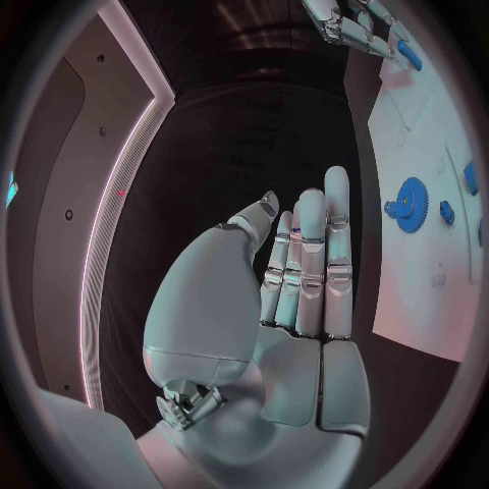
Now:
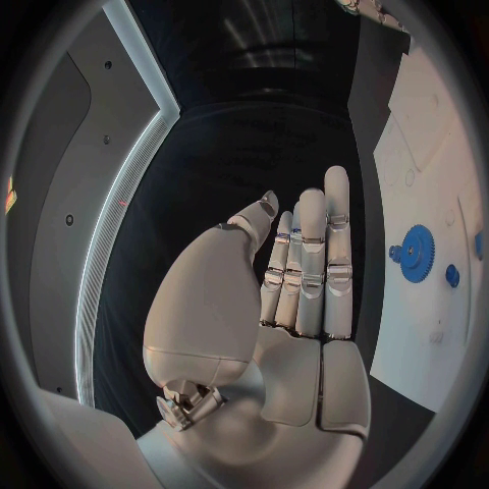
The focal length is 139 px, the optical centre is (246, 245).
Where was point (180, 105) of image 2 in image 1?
[175, 91]
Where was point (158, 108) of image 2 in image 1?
[152, 96]
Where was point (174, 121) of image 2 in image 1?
[170, 107]
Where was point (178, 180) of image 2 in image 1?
[176, 164]
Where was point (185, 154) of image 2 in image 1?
[182, 138]
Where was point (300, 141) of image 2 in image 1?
[296, 119]
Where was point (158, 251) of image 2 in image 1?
[159, 235]
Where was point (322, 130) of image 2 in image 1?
[319, 108]
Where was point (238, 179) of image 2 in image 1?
[236, 158]
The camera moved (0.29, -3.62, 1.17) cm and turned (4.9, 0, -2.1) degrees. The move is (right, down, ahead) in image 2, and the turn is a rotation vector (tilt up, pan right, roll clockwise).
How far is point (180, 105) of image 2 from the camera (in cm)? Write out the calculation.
Match in image 1: (175, 91)
Lens distortion: too large to triangulate
Depth by eye: about 124.2 cm
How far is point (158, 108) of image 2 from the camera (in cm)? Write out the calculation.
Match in image 1: (152, 96)
Lens distortion: too large to triangulate
Depth by eye: about 106.7 cm
